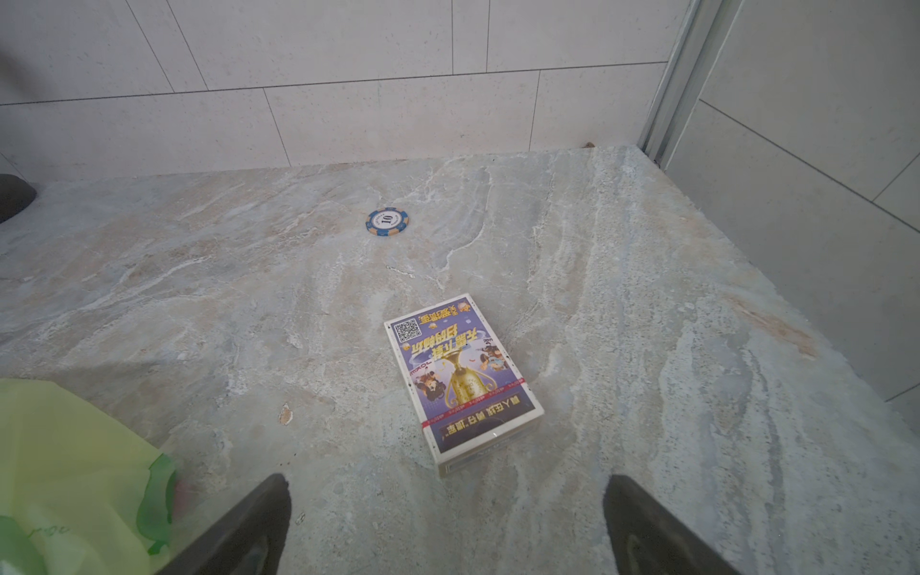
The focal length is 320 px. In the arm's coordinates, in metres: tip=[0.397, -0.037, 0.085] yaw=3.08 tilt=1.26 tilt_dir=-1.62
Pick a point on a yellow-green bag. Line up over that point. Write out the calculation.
Yellow-green bag: pixel (87, 482)
Spot straight below the gripper: (454, 545)
Gap right in the picture ≈ -0.153 m
Gap up in the picture ≈ 0.014 m
Picture right, in the arm's axes = (cos(yaw), sin(yaw)) = (cos(3.08), sin(3.08)) = (-0.998, 0.062)
Picture up, in the arm's axes = (-sin(yaw), cos(yaw)) = (-0.062, -0.998)
Move = gap right × picture right + gap up × picture up = -0.153 × (-0.998, 0.062) + 0.014 × (-0.062, -0.998) = (0.152, -0.023) m
New position = tip + move = (0.397, -0.037) + (0.152, -0.023) = (0.549, -0.060) m
Distance to move = √(0.152² + (-0.023)²) = 0.154 m
Lined up to begin with (within 0.02 m)? 0.154 ≥ 0.02, so no
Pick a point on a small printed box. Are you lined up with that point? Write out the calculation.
Small printed box: pixel (474, 402)
Spot straight below the gripper: (454, 545)
Gap right in the picture ≈ 0.012 m
Gap up in the picture ≈ 0.054 m
Picture right, in the arm's axes = (cos(yaw), sin(yaw)) = (cos(3.08), sin(3.08)) = (-0.998, 0.062)
Picture up, in the arm's axes = (-sin(yaw), cos(yaw)) = (-0.062, -0.998)
Move = gap right × picture right + gap up × picture up = 0.012 × (-0.998, 0.062) + 0.054 × (-0.062, -0.998) = (-0.015, -0.053) m
New position = tip + move = (0.397, -0.037) + (-0.015, -0.053) = (0.382, -0.090) m
Distance to move = √((-0.015)² + (-0.053)²) = 0.055 m
Lined up (within 0.02 m)? 0.055 ≥ 0.02, so no
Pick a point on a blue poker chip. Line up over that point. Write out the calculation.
Blue poker chip: pixel (388, 220)
Spot straight below the gripper: (454, 545)
Gap right in the picture ≈ -0.061 m
Gap up in the picture ≈ 0.239 m
Picture right, in the arm's axes = (cos(yaw), sin(yaw)) = (cos(3.08), sin(3.08)) = (-0.998, 0.062)
Picture up, in the arm's axes = (-sin(yaw), cos(yaw)) = (-0.062, -0.998)
Move = gap right × picture right + gap up × picture up = -0.061 × (-0.998, 0.062) + 0.239 × (-0.062, -0.998) = (0.046, -0.242) m
New position = tip + move = (0.397, -0.037) + (0.046, -0.242) = (0.443, -0.279) m
Distance to move = √(0.046² + (-0.242)²) = 0.246 m
Lined up to begin with (within 0.02 m)? 0.246 ≥ 0.02, so no
